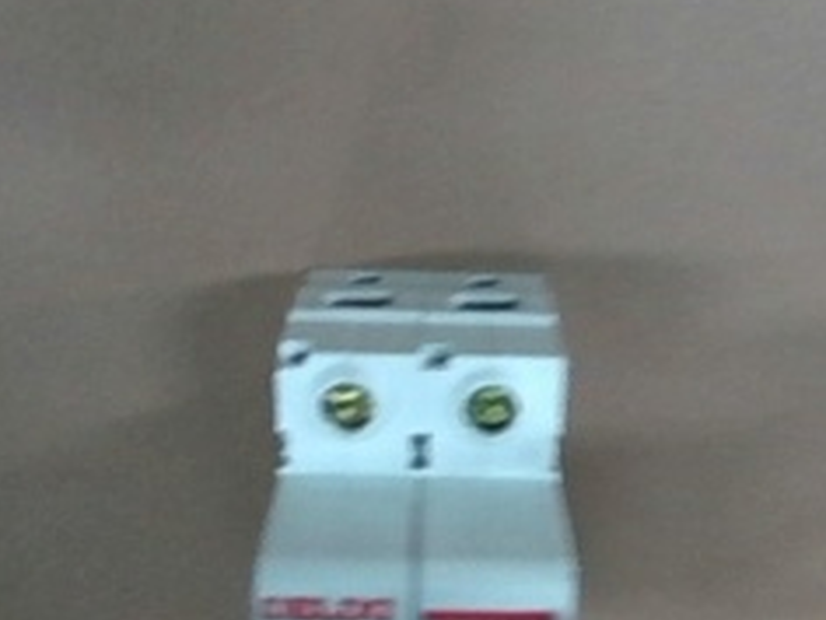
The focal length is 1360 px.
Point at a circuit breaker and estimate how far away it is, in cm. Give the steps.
Position in the image: (418, 562)
Opposite edges: (253, 607), (575, 607)
Size in pixels = 575 - 253 = 322 px
True size ≈ 3.6 cm
Depth = focal length · true size / size in pixels = 1360 · 3.6 / 322 = 15.2 cm
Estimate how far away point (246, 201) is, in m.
0.204
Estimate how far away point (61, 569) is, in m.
0.218
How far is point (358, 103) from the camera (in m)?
0.201
